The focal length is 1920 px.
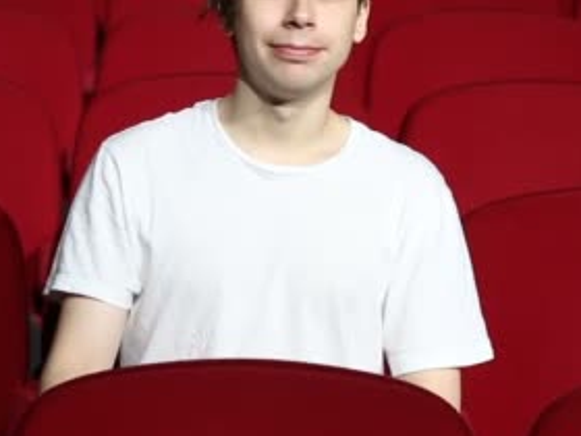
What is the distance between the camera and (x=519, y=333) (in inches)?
86.2

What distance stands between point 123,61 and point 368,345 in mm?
1363

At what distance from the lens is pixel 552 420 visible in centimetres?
159

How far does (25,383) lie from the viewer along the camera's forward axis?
2.26 metres

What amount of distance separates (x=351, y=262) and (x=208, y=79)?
2.93 ft

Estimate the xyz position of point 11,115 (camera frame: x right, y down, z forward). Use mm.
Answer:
(-392, -144, 2694)

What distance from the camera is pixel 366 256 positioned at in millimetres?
1892

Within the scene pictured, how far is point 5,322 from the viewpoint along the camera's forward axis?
2.21 metres

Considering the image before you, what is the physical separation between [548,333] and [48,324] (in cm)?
60

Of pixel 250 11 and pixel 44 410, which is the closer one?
pixel 44 410

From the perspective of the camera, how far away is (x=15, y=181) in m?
2.70

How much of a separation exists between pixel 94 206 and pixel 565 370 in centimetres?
61

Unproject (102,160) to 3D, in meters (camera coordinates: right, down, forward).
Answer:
(-0.19, -0.06, 1.91)

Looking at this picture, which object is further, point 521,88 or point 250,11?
point 521,88

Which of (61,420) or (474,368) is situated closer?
(61,420)

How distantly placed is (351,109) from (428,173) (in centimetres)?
86

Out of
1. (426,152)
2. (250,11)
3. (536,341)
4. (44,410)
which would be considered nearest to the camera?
(44,410)

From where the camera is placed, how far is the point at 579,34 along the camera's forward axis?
322 cm

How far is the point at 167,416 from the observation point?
1522mm

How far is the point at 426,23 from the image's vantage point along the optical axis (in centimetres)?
319

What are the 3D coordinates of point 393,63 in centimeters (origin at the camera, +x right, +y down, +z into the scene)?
(17, -25, 315)

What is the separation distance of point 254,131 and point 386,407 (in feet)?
1.45

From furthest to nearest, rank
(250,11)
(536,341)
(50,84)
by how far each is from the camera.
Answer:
1. (50,84)
2. (536,341)
3. (250,11)
